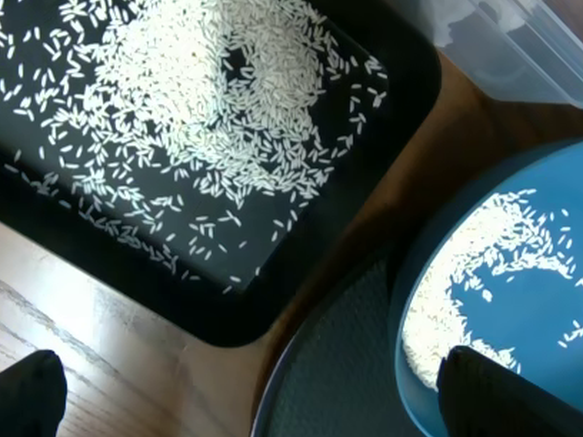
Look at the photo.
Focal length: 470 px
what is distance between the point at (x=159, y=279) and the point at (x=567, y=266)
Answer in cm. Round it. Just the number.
25
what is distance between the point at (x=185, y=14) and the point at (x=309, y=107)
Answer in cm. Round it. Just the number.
8
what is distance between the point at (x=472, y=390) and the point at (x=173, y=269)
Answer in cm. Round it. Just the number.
21
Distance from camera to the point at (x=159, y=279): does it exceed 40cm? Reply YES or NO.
NO
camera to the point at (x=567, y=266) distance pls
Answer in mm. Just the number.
308
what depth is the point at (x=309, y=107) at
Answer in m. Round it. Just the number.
0.27
